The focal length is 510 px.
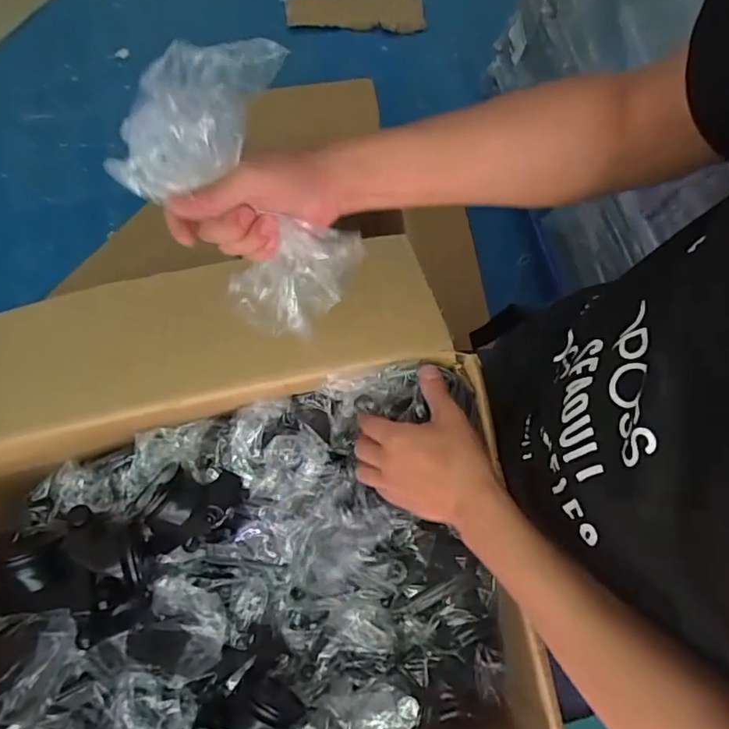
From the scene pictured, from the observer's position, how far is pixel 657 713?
28.0cm

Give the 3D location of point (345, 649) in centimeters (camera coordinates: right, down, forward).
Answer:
(-1.8, 27.1, 49.2)

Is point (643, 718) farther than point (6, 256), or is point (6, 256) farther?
point (6, 256)

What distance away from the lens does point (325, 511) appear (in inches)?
18.24

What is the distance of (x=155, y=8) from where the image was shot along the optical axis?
1457 millimetres

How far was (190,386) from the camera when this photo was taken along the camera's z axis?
0.431 meters

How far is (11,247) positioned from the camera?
49.34 inches

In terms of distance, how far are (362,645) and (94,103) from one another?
1.477 meters

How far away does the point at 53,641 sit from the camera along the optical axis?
0.438 metres

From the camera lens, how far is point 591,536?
32.7 centimetres

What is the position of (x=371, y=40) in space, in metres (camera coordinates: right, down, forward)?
(0.021, -0.958, 1.507)

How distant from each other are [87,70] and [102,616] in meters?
1.451

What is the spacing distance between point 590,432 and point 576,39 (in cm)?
98.6

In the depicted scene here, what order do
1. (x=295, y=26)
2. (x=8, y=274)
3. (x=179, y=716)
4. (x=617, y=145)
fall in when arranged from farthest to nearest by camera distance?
1. (x=295, y=26)
2. (x=8, y=274)
3. (x=179, y=716)
4. (x=617, y=145)

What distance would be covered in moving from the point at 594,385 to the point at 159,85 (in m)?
0.304

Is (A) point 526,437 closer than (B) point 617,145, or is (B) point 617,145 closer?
(B) point 617,145

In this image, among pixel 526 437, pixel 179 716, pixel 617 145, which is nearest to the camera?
pixel 617 145

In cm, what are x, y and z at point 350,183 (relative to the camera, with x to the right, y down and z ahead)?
(-1.0, -12.5, 35.3)

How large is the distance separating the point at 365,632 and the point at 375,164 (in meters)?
0.424

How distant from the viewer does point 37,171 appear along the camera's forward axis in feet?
4.246

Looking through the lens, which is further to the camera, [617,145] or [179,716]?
[179,716]

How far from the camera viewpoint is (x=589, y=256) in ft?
3.292

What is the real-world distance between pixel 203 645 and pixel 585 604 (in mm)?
339
